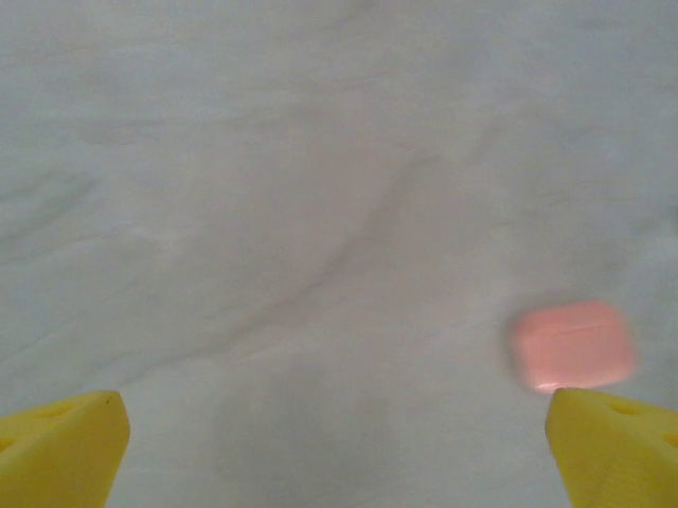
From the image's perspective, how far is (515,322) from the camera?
237 millimetres

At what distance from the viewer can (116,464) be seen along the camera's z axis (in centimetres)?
9.6

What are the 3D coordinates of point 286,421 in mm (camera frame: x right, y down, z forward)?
(-24, 85, 211)

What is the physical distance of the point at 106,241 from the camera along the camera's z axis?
0.233 meters

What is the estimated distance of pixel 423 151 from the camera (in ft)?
0.874

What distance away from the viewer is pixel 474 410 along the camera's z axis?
220 mm

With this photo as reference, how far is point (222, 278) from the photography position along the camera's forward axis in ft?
0.760

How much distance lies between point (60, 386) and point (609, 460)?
0.759 feet

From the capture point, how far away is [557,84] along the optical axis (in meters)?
0.292

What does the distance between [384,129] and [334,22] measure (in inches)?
3.67

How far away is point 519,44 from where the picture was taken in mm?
301

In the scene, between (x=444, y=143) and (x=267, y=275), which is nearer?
(x=267, y=275)

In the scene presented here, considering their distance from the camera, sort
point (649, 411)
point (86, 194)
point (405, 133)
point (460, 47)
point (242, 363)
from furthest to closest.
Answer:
point (460, 47), point (405, 133), point (86, 194), point (242, 363), point (649, 411)

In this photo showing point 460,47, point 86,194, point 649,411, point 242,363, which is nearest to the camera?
point 649,411

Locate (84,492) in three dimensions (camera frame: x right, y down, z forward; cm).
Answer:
(-5.0, 4.8, 8.3)

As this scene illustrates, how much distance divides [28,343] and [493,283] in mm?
255

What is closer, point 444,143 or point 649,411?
point 649,411

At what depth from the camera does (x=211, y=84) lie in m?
0.270

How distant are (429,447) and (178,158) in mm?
217

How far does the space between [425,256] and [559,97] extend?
0.159m

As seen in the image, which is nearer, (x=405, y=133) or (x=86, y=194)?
(x=86, y=194)

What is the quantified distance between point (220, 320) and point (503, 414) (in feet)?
0.524

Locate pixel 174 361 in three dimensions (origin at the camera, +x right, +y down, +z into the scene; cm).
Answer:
(-8.3, 5.5, 21.6)
